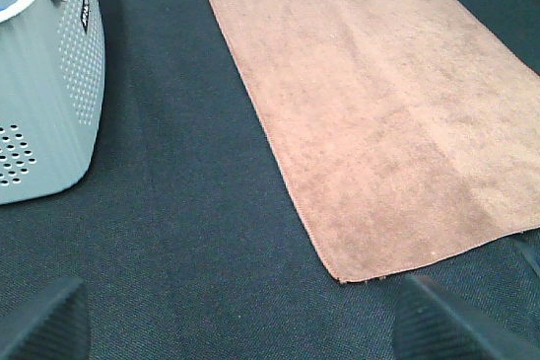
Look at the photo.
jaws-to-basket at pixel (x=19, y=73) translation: left: 152 mm, up: 23 mm, forward: 249 mm
